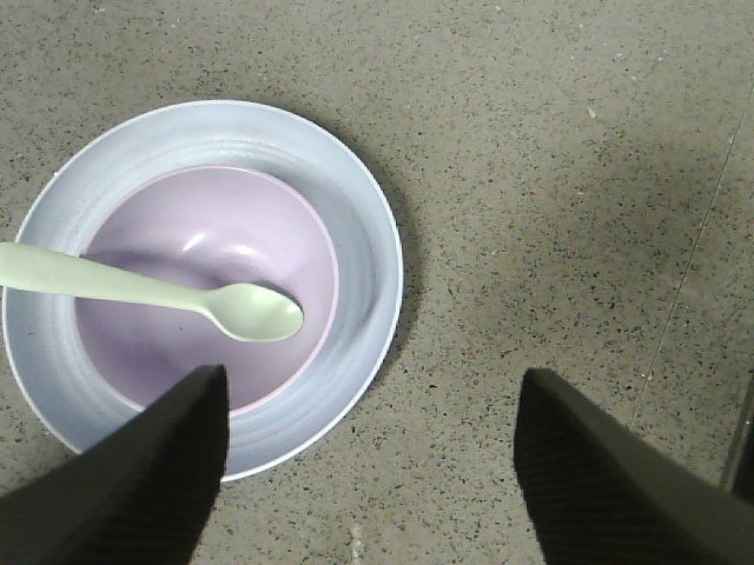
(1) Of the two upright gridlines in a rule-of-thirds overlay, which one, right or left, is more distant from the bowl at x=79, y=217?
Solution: right
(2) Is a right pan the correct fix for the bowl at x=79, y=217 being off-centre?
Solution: no
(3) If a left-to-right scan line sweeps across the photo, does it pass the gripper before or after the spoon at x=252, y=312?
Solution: after
